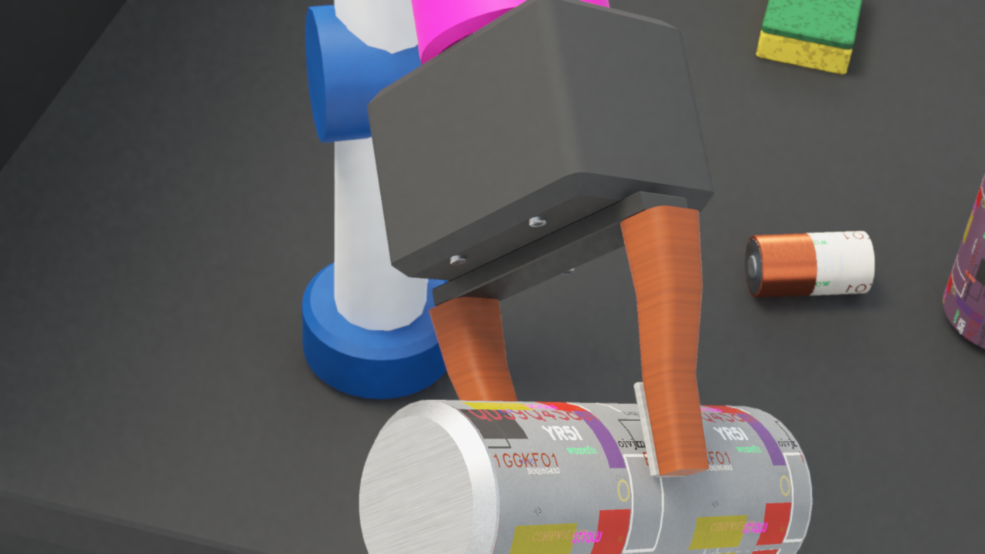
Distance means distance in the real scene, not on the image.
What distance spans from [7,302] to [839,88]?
0.52 m

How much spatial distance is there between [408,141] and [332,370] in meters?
0.34

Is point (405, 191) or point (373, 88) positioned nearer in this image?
point (405, 191)

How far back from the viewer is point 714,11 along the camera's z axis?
3.630 ft

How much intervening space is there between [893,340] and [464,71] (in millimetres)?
470

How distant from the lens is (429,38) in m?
0.50

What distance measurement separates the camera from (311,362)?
836 mm

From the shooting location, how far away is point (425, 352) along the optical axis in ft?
2.68

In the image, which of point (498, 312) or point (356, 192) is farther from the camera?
point (356, 192)

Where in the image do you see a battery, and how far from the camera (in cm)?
[809, 264], 88.5 cm

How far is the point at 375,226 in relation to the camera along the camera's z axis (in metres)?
0.77

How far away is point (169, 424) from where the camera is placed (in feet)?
2.66

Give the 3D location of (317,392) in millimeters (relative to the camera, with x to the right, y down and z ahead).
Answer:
(-86, 57, 833)

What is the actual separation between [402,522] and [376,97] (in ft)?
0.47

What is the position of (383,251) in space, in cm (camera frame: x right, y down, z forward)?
(-5.0, -1.2, 78.4)

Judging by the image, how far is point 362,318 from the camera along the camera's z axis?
815 mm

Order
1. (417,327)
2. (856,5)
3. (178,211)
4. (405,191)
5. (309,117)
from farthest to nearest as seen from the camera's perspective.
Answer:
(856,5)
(309,117)
(178,211)
(417,327)
(405,191)

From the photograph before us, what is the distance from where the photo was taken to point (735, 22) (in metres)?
1.10
